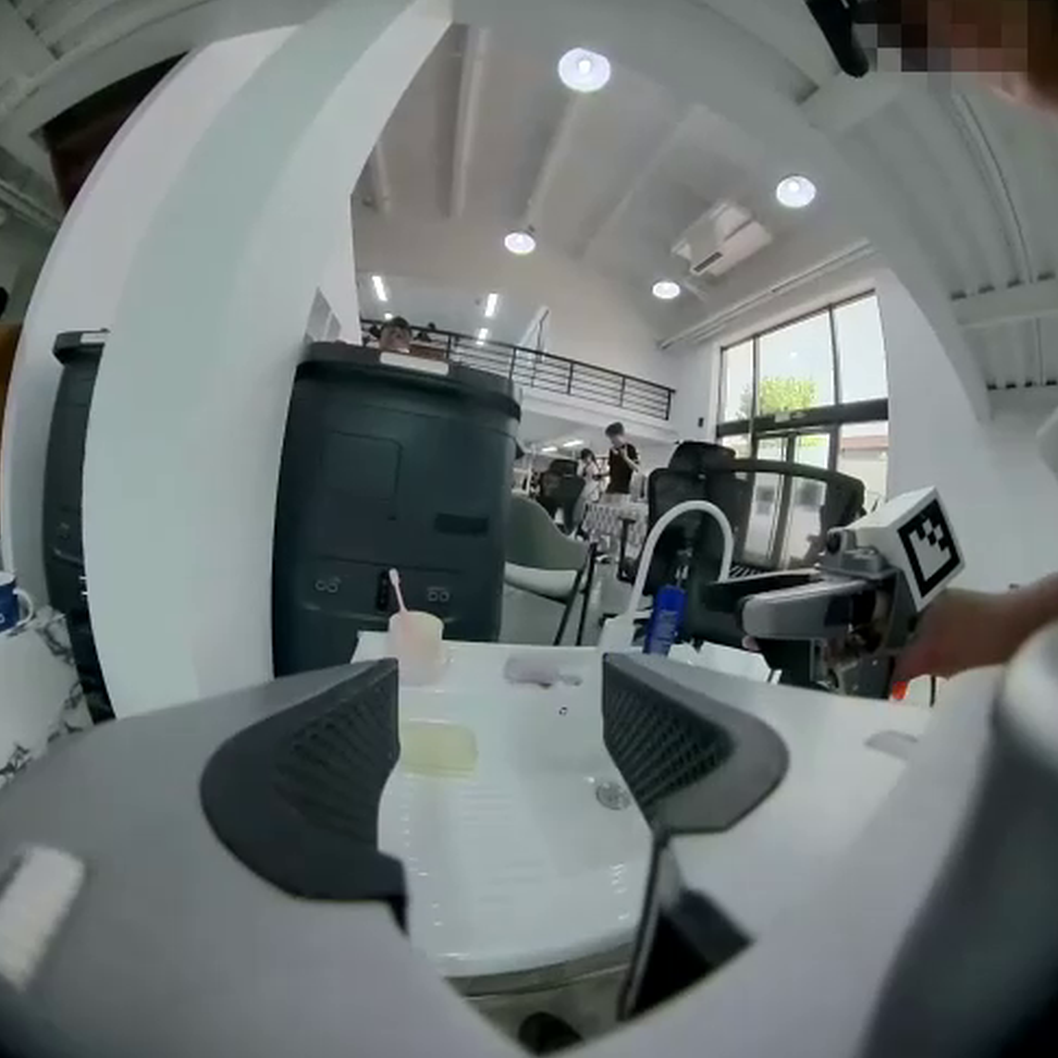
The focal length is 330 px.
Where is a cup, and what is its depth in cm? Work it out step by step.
Pixel: (414, 632)
Edges: (388, 648), (445, 648)
Apparent size = 445 - 388 = 57 px
Real size ~ 8.4 cm
Distance = focal length * real size / apparent size = 330 * 8.4 / 57 = 48.6 cm
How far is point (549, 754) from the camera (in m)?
0.389
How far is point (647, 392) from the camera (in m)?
6.888
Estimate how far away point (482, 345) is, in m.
6.085
